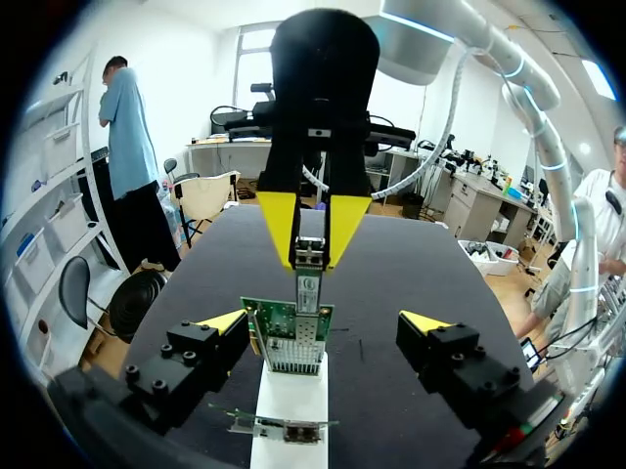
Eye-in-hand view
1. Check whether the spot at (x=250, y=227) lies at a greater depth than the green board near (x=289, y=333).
yes
